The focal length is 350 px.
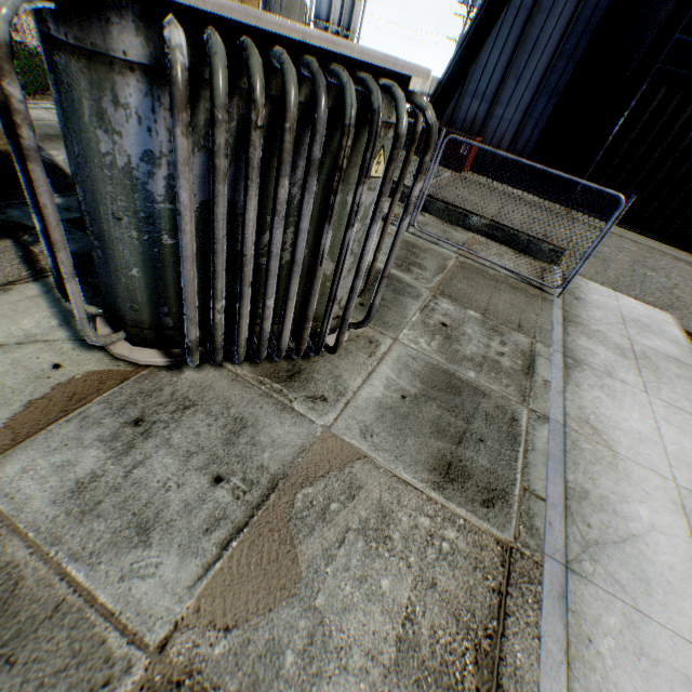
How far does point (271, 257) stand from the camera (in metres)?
2.69

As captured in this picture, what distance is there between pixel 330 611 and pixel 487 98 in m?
16.4

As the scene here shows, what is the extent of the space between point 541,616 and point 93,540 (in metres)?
3.36

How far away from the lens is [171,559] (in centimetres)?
240

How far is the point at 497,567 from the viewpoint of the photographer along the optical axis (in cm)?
290

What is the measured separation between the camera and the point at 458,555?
2900 mm

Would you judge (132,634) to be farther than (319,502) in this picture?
No

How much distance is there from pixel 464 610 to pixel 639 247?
43.4 feet

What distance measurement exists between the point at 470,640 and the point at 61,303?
201 inches

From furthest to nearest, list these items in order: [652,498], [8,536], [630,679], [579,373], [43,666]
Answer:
1. [579,373]
2. [652,498]
3. [630,679]
4. [8,536]
5. [43,666]

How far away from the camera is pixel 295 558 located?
8.50 feet

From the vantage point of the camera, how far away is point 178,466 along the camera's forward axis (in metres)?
2.89

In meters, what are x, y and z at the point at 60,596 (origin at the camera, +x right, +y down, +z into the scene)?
(-1.76, 1.54, 2.13)

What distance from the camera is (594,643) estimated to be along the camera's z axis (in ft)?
8.66

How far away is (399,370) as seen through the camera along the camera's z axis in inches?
177

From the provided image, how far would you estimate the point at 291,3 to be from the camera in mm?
2611

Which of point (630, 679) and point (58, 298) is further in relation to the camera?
point (58, 298)

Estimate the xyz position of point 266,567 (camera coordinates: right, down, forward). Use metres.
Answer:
(-0.58, 1.60, 2.50)

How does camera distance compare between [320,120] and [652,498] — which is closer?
[320,120]

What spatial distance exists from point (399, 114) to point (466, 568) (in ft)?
11.5

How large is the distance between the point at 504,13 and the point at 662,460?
14810 mm

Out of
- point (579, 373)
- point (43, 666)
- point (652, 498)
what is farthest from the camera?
point (579, 373)

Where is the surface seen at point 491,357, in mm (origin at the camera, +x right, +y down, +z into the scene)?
(2205, 172, 5246)
